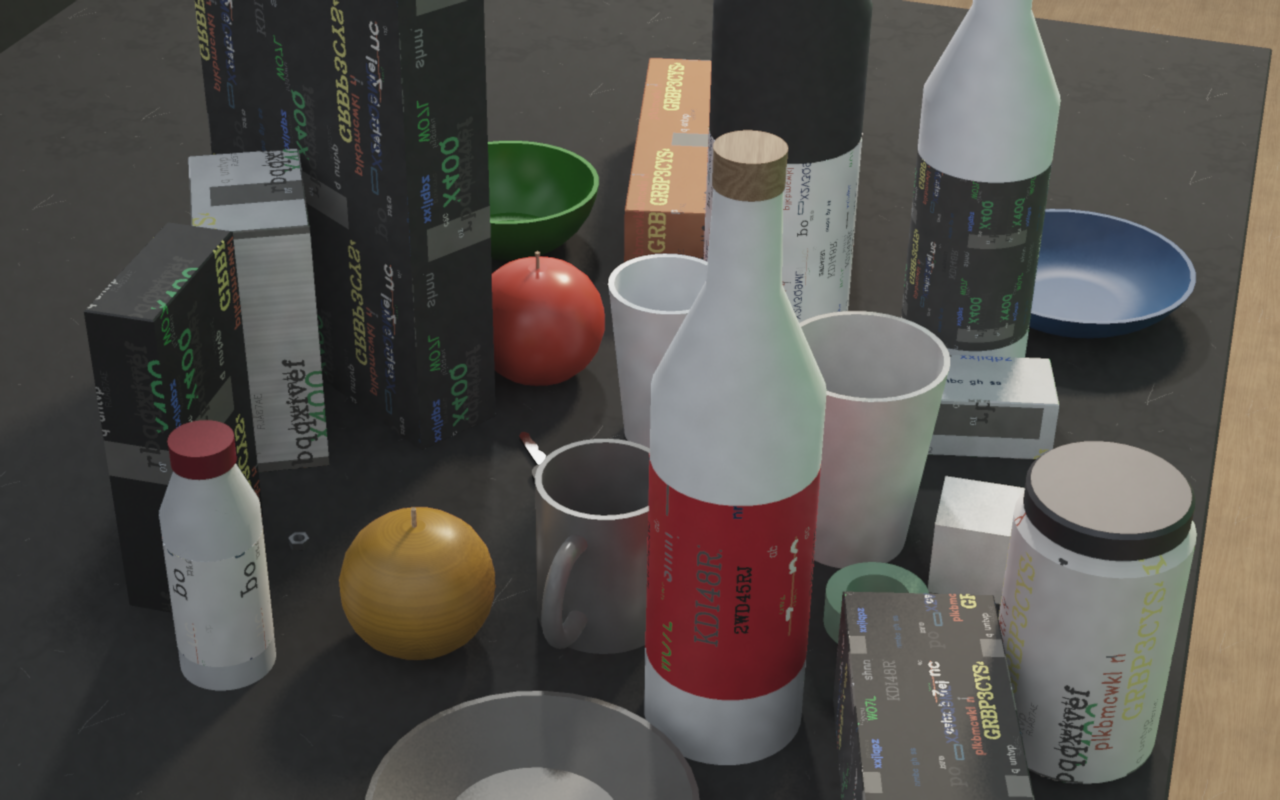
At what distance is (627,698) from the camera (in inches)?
39.06

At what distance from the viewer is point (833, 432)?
102.4 centimetres

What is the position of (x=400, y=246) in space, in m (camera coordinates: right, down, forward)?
(-0.129, -0.083, 1.100)

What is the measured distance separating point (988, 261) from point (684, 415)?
1.173 feet

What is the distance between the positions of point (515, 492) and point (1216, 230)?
1.849 feet

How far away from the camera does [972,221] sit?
45.04 inches

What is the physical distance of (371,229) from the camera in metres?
1.117

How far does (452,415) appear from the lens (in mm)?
1171

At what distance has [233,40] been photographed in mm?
1157

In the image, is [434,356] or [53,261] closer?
[434,356]

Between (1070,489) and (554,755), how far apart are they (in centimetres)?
26.6

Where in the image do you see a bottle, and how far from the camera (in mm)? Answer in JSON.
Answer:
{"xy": [215, 561], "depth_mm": 950}

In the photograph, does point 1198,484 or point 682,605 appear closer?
point 682,605

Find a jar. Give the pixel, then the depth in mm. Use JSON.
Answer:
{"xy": [1094, 605], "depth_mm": 883}

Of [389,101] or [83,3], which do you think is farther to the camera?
[83,3]

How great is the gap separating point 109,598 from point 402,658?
0.166 m

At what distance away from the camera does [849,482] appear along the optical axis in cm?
104.1

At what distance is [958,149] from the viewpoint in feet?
3.691

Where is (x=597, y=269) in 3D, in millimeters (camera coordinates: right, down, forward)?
(-28, -86, 1345)
